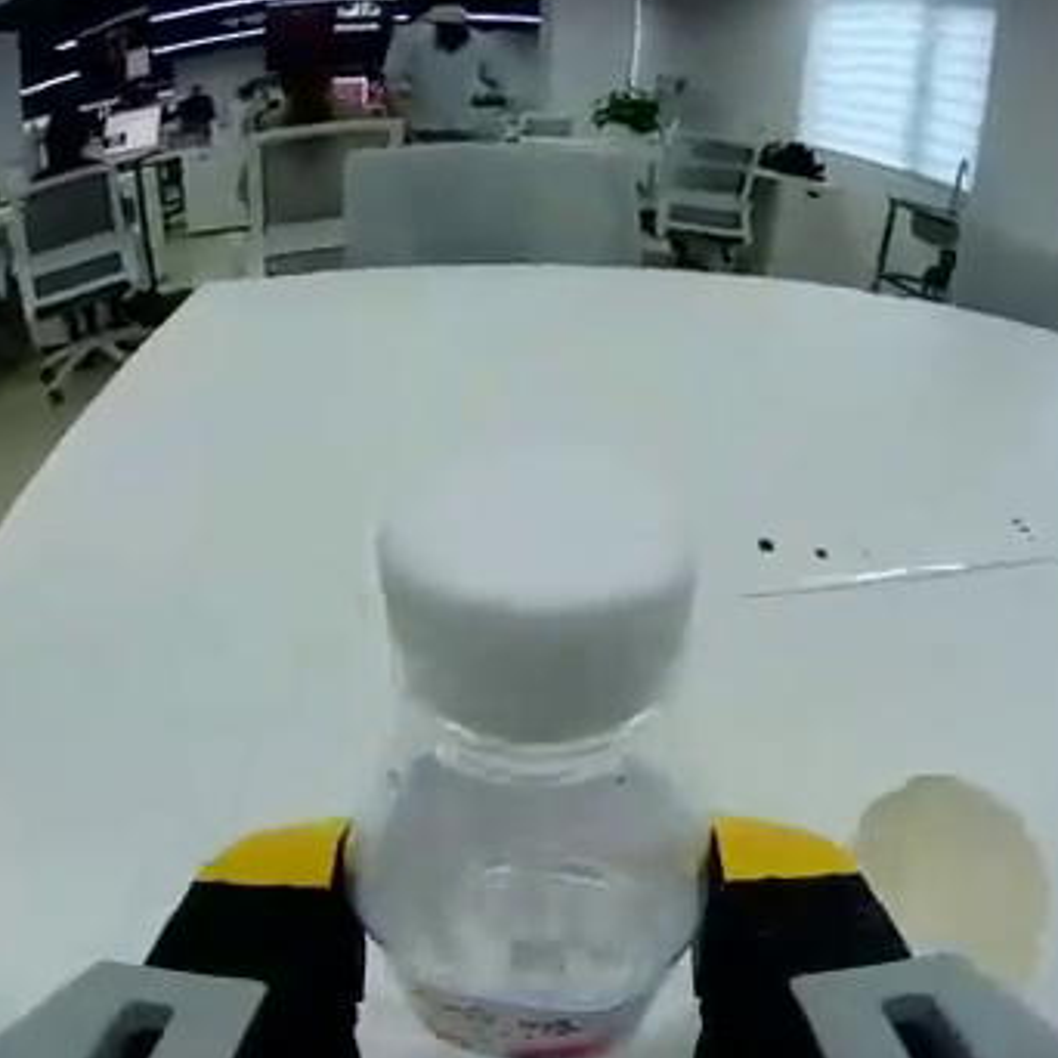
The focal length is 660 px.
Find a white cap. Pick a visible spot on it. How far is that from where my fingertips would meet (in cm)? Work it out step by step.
Where the fingertips would meet: at (516, 791), depth: about 12.4 cm
White cap: at (536, 623), depth: about 5.4 cm
Ahead = object depth - fingertip depth = 5.4 - 12.4 = -7.0 cm
Right of the fingertips: about 0.3 cm
Down from the fingertips: about -4.3 cm
Straight-line distance = sqrt(ahead^2 + right^2 + down^2) = sqrt((-7.0)^2 + 0.3^2 + (-4.3)^2) = 8.2 cm
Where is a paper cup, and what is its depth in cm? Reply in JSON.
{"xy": [951, 870], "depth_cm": 12.2}
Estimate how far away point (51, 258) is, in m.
1.85
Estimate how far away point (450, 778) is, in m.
0.07
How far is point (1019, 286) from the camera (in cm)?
117.5
